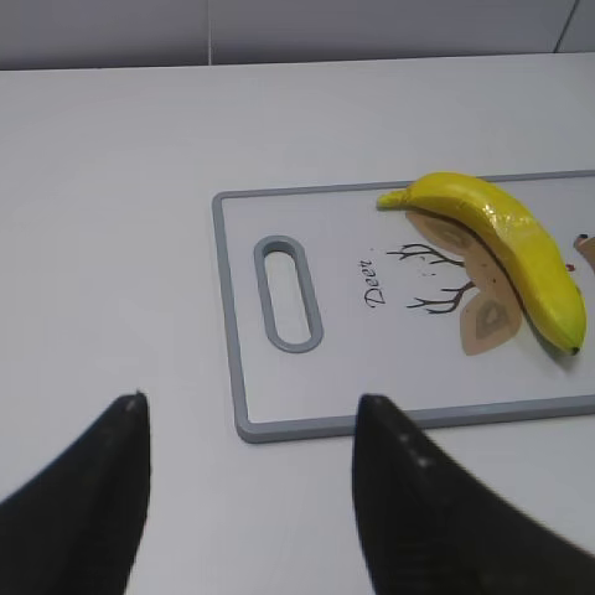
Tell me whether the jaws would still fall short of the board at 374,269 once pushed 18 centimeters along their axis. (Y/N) Y
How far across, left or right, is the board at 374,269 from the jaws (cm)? I'd say 9.9 centimeters to the right.
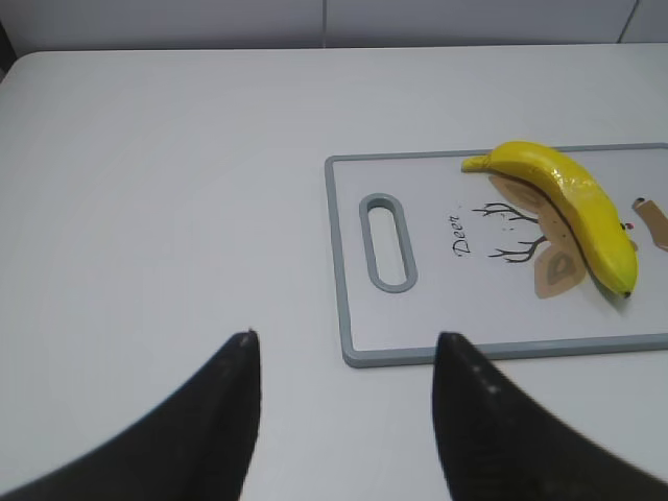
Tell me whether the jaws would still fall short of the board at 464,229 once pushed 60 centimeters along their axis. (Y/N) N
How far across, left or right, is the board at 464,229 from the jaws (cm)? I'd say 11.1 centimeters to the right.
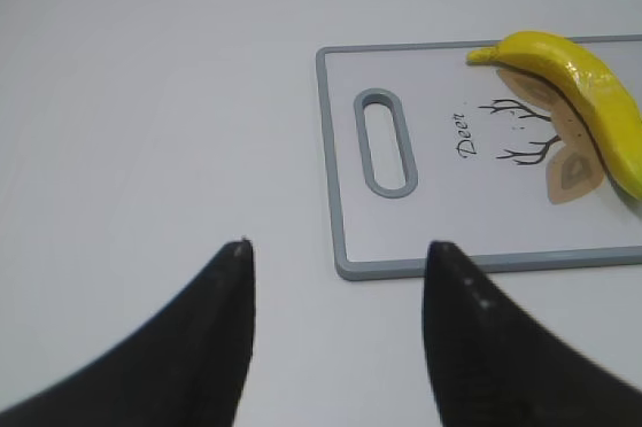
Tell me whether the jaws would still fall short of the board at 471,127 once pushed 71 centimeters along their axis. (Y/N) N
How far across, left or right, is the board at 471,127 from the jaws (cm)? I'd say 11.3 centimeters to the right.
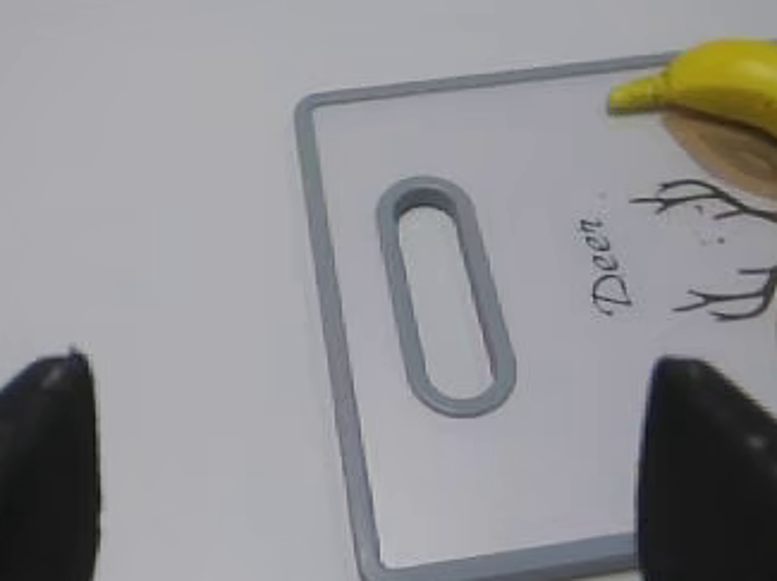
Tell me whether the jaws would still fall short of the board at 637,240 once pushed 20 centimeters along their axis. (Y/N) Y
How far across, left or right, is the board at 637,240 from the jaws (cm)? I'd say 11.2 centimeters to the right.
